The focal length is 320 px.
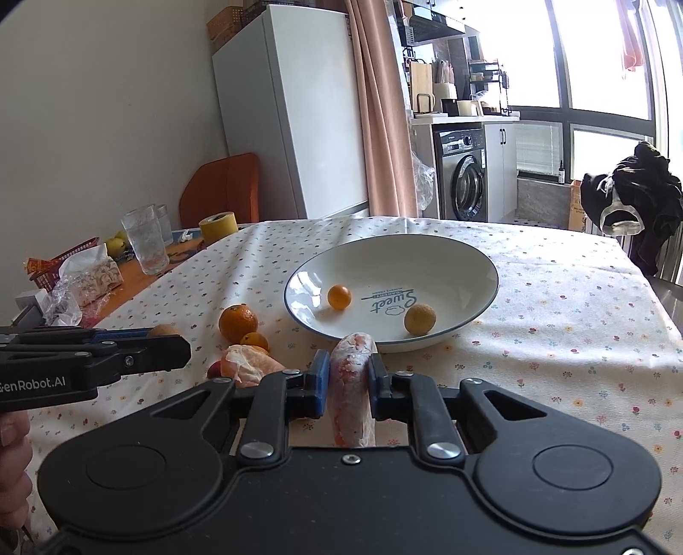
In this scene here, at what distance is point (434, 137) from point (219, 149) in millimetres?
1087

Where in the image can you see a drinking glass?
[144,245]

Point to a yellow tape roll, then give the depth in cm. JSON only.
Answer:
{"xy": [219, 226], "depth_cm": 60.1}

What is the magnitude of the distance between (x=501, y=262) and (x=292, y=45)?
3.379ft

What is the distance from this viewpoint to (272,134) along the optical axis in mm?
1057

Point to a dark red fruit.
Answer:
(214, 369)

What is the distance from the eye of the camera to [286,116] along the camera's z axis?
3.163 feet

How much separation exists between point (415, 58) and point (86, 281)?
5.916 feet

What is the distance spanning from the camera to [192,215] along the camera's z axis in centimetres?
126.0

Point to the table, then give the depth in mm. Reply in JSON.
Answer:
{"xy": [555, 324], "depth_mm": 247}

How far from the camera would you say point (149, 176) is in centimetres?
112.3

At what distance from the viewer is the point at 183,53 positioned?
40.35 inches

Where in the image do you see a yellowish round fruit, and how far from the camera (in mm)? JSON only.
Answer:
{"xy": [420, 318], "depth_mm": 260}

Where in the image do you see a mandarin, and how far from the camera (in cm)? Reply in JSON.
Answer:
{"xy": [237, 322], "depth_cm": 29.1}

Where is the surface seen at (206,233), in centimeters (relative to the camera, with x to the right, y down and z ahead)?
(-29.9, -9.9, 60.5)

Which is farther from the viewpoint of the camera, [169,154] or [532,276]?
[169,154]

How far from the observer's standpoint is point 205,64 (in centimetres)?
112.0

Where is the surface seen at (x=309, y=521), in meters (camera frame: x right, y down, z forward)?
(-0.006, 0.037, 0.038)

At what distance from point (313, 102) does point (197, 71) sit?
669 mm

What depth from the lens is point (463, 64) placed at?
7.242 ft

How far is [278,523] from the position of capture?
0.037 m

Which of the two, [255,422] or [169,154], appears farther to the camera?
[169,154]
